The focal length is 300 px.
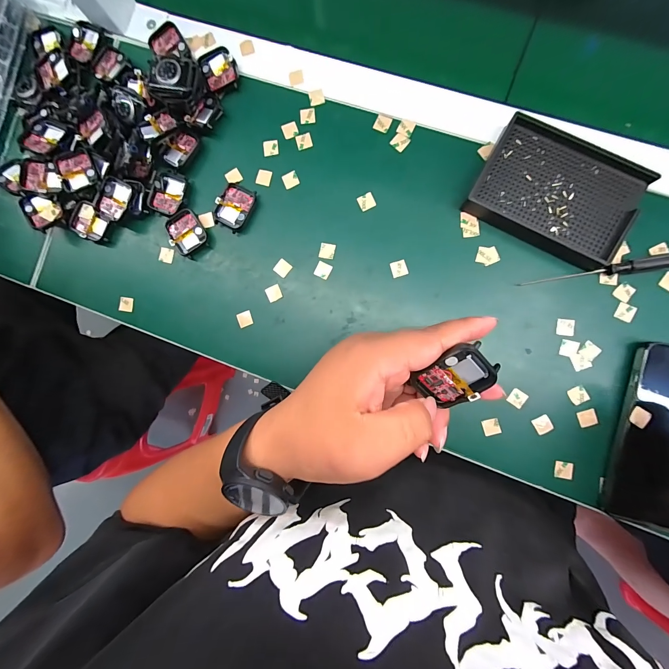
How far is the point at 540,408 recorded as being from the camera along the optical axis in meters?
0.29

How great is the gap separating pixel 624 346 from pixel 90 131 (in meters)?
0.58

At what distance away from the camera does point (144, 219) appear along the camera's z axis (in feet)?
1.10

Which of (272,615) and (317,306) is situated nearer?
(272,615)

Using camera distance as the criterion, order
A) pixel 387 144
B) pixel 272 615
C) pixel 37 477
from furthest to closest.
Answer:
pixel 37 477, pixel 387 144, pixel 272 615

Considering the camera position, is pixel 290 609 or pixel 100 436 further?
pixel 100 436

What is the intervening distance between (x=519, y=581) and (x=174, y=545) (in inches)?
9.50

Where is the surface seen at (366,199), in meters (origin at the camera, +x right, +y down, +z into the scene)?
(0.033, -0.139, 0.314)

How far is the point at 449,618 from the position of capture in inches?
6.55

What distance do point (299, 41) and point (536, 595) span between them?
1.04 meters

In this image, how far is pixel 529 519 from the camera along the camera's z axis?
0.27 metres

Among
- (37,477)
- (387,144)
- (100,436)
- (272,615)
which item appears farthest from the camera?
(100,436)

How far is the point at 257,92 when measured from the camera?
326 millimetres

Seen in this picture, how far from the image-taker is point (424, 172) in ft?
1.01

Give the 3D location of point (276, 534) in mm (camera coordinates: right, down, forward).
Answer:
(-39, 134, 204)

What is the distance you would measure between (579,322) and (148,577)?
1.301ft

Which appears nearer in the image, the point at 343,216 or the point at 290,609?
the point at 290,609

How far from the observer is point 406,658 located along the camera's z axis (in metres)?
0.14

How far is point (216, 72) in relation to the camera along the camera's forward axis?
1.065 feet

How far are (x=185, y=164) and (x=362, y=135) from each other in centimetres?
19.1

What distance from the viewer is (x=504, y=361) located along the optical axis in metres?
0.30

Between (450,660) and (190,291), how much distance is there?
35.0cm

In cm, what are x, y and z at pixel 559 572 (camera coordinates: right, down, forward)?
(17.4, 18.4, 23.5)
